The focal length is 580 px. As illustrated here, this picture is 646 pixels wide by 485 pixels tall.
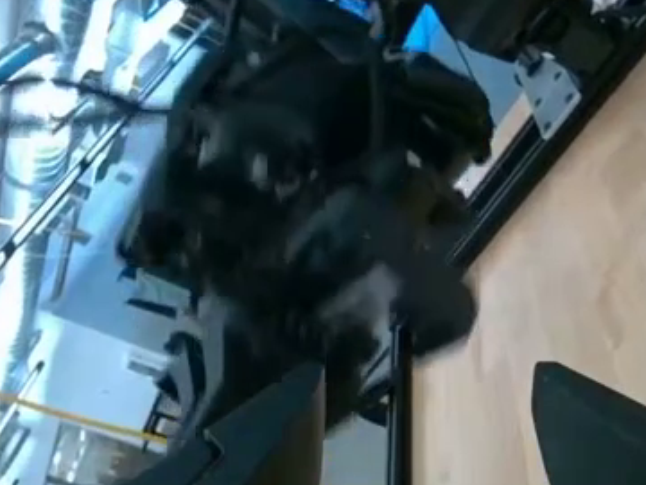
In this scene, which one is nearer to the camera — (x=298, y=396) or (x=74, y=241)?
(x=298, y=396)

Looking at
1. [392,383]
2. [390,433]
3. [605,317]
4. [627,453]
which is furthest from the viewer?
[392,383]

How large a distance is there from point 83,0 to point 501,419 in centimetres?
465.8

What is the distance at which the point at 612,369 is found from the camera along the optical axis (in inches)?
13.39

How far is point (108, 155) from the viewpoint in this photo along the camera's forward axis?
16.536ft

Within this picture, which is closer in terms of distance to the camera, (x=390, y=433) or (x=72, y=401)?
(x=390, y=433)

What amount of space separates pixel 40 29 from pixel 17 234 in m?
1.515

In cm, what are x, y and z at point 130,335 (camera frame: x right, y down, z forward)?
(-158.1, 77.0, 490.0)

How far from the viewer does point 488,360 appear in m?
0.485

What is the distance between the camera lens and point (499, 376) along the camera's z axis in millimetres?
459

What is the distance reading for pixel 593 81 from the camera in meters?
0.478

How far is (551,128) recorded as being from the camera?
505 millimetres

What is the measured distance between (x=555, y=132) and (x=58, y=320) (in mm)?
4885

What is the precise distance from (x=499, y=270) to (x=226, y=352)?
394mm

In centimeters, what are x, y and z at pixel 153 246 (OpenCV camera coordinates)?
(-6.4, 0.2, 22.9)

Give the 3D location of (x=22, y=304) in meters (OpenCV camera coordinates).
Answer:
(-2.339, 0.493, 4.715)

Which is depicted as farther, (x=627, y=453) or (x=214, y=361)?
(x=214, y=361)

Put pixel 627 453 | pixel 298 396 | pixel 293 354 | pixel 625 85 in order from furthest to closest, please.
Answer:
pixel 625 85 > pixel 293 354 > pixel 298 396 > pixel 627 453

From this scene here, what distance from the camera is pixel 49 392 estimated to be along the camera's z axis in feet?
15.320

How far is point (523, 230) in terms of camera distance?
52.3 centimetres

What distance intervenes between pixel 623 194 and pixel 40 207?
496.4 cm

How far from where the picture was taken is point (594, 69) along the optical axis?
0.479 metres

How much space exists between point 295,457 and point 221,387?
0.390ft
